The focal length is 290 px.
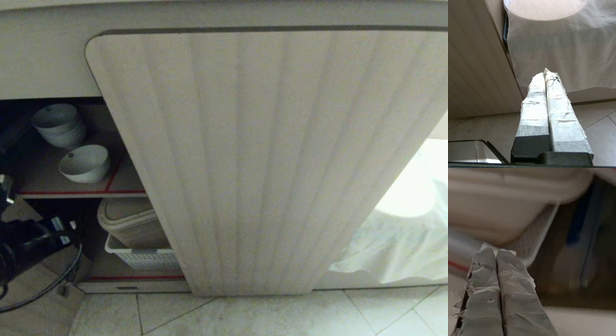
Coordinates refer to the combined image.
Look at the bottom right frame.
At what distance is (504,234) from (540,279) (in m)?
0.14

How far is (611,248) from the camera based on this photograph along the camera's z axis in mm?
532

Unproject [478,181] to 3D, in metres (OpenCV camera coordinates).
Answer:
(-0.061, -0.079, 0.327)

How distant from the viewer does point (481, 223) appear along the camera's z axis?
46.4 centimetres

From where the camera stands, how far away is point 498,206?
0.41 meters

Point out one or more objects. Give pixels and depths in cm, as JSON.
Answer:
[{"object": "beige lidded bin", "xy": [480, 172], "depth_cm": 32.5}]

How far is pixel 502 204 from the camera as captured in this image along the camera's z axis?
0.40 m

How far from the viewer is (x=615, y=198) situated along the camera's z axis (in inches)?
20.92

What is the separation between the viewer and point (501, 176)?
33.4 cm

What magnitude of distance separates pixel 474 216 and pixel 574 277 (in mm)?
208

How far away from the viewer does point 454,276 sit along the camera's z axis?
1.901ft

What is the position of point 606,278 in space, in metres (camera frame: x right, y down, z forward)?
(0.120, 0.046, 0.517)

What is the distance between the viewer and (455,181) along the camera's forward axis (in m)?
0.32

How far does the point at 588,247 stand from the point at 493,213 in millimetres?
177

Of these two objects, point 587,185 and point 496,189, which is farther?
point 587,185

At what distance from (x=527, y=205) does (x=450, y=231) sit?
0.12 m
